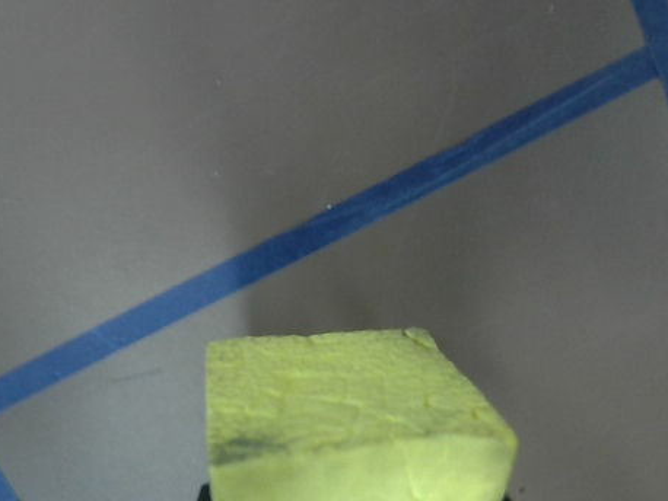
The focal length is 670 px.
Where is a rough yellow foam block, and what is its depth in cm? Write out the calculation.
Pixel: (360, 458)
Opposite edges: (210, 473), (509, 473)
Apparent size = 509 − 210 = 299 px
Physical size ≈ 5.9 cm
Distance from the camera = focal length × physical size / apparent size = 670 × 5.9 / 299 = 13.2 cm
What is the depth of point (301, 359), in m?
0.166
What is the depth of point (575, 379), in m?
0.213
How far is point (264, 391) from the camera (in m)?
0.151
